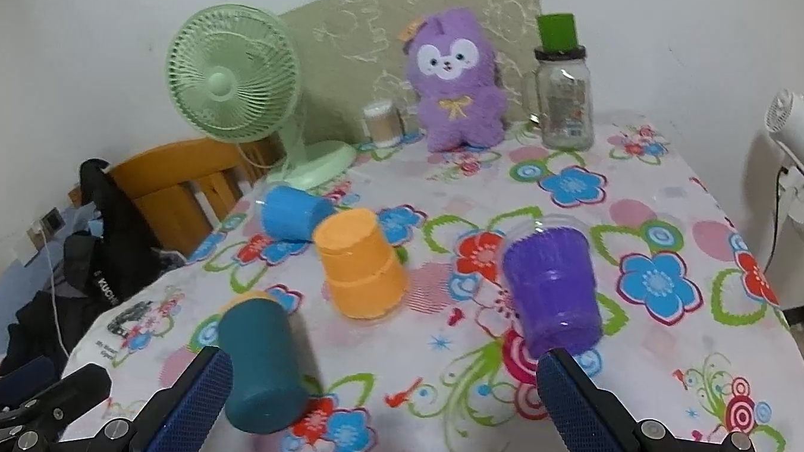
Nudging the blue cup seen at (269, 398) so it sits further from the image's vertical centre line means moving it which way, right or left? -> Left.
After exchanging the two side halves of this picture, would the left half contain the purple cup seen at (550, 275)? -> Yes.
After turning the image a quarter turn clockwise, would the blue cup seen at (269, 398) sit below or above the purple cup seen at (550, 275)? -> Above.
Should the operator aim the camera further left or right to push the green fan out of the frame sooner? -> Right.
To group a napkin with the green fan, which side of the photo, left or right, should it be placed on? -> Left.
